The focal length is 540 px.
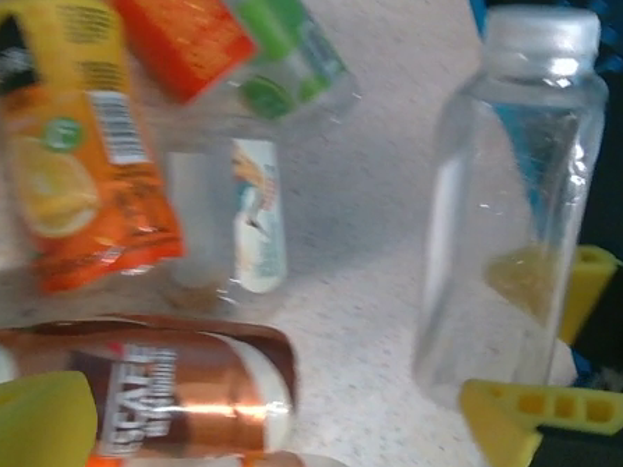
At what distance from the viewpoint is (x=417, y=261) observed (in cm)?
47.3

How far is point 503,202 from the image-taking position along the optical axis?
196mm

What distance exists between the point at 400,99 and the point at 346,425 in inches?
11.62

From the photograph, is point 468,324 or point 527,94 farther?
point 468,324

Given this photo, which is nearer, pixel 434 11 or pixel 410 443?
pixel 410 443

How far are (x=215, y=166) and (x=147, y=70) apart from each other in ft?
0.298

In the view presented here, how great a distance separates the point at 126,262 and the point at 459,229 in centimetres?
13.5

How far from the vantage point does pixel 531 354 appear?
0.211 meters

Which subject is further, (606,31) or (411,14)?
(606,31)

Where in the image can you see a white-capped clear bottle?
(513, 205)

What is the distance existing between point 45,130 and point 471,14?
588mm

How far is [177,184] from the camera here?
284 mm

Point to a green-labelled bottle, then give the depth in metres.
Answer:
(285, 52), 0.331 metres

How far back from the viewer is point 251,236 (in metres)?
0.279

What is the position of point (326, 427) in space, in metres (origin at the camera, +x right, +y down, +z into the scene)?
(0.011, 0.128, 0.366)

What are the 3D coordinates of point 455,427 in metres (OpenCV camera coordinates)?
(0.123, 0.165, 0.462)

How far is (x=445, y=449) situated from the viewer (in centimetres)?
44.6

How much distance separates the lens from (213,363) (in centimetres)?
22.6

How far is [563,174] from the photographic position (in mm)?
183
